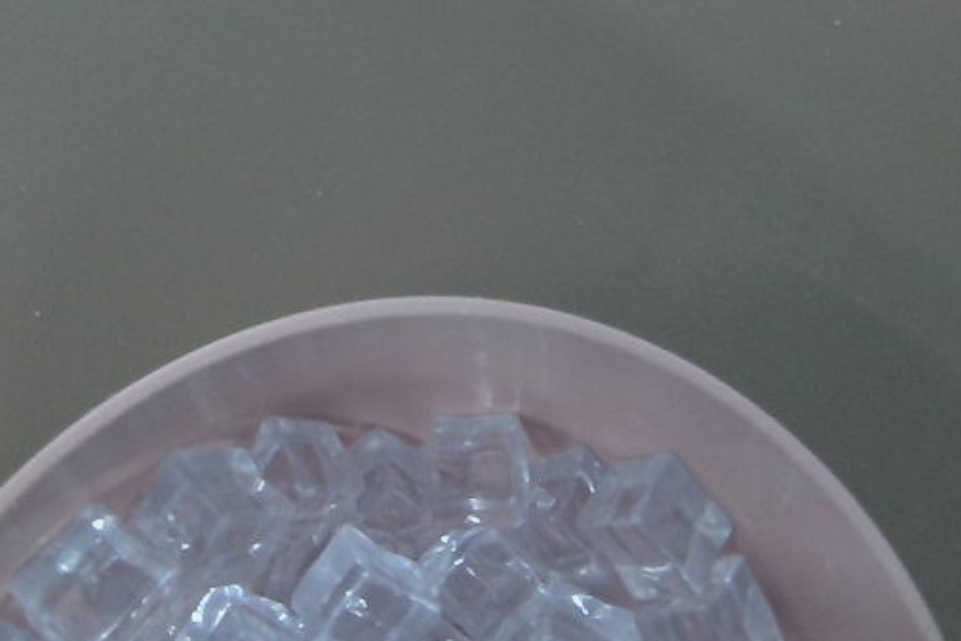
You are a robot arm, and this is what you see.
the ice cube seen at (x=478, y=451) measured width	0.021 m
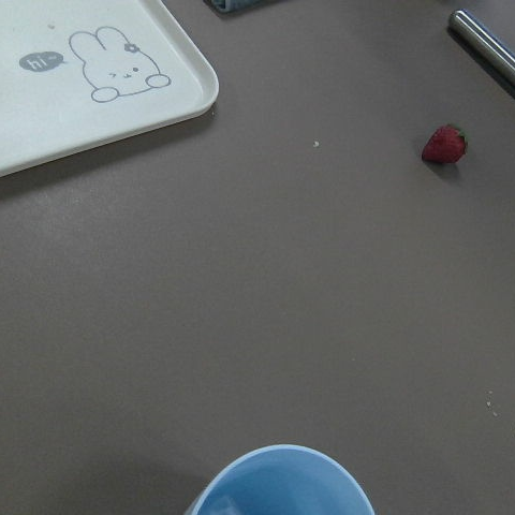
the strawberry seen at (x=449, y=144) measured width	0.038 m
